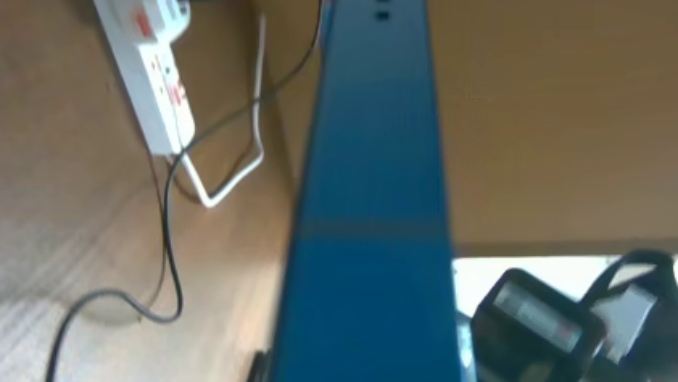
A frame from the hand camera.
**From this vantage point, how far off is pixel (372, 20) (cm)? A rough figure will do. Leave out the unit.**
9

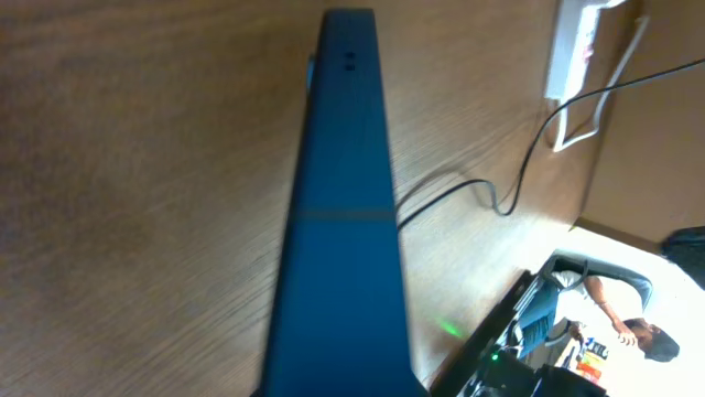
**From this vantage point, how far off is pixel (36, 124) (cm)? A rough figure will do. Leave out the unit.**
12

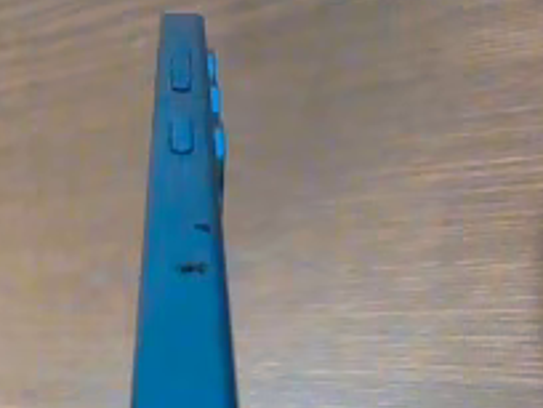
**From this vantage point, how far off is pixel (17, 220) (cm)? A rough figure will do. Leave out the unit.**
37

